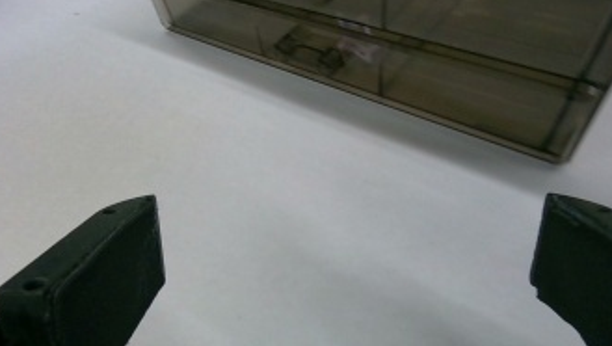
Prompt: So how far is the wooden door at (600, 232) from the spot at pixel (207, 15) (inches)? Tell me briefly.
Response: I can't answer that: there isn't a wooden door in the photo.

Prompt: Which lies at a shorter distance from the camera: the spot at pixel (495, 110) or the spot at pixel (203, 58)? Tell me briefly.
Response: The spot at pixel (495, 110) sits closer.

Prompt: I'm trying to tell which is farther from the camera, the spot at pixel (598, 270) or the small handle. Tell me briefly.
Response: The small handle, it's more distant.

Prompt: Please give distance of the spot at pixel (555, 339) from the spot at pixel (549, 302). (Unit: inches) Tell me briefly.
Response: The distance is about 1.7 inches.

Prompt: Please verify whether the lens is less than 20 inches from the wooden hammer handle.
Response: This photo doesn't show any wooden hammer handle.

